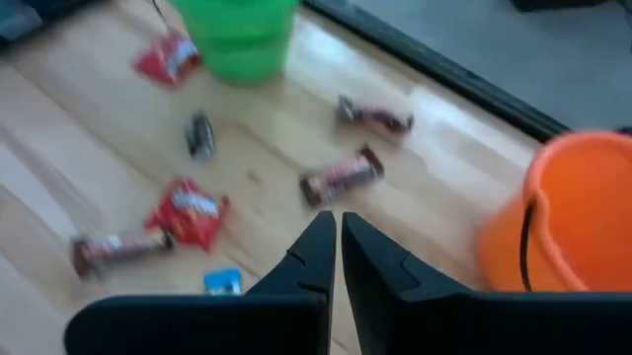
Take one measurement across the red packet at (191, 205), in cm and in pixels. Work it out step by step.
True size ≈ 5.6 cm
Edge pixels: (176, 237), (200, 189)
Size in pixels = √((200 − 176)² + (237 − 189)²) = 54 px
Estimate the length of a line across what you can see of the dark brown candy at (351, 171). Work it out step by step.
True size ≈ 9.3 cm
Edge pixels: (304, 194), (377, 159)
Size in pixels = √((377 − 304)² + (194 − 159)²) = 81 px
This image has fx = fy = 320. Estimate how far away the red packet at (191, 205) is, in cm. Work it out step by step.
Depth = focal length × true size / size in pixels = 320 × 5.6 / 54 = 33.2 cm
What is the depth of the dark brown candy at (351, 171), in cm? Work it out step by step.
Depth = focal length × true size / size in pixels = 320 × 9.3 / 81 = 36.7 cm
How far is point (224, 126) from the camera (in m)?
0.398
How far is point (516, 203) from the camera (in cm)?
28.5
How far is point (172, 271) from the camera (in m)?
0.317
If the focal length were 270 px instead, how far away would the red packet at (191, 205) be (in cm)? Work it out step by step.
Depth = focal length × true size / size in pixels = 270 × 5.6 / 54 = 28.0 cm
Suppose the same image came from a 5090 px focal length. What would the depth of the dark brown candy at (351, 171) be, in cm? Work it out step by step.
Depth = focal length × true size / size in pixels = 5090 × 9.3 / 81 = 584.4 cm
